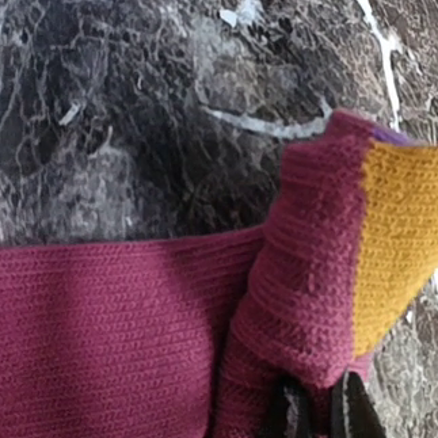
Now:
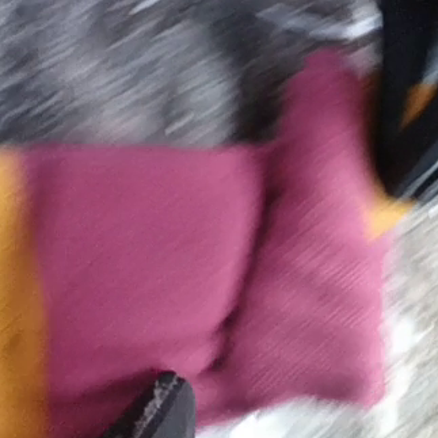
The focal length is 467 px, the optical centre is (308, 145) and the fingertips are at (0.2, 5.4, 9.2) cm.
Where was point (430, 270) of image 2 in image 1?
[408, 381]
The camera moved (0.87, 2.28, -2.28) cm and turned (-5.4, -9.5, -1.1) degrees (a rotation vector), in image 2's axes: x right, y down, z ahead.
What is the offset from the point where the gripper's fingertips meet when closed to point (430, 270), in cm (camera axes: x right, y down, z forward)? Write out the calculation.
Same point in image 1: (408, 381)
Lens distortion: too large to triangulate
Depth ≈ 16.4 cm
Right of the camera ≈ 4.5 cm
Down from the camera ≈ 4.6 cm
Offset = (right, down, depth) − fingertips = (4.5, 4.6, 16.4) − (0.2, 5.4, 9.2) = (4.3, -0.8, 7.2) cm
Is that point where the fingertips would close? no
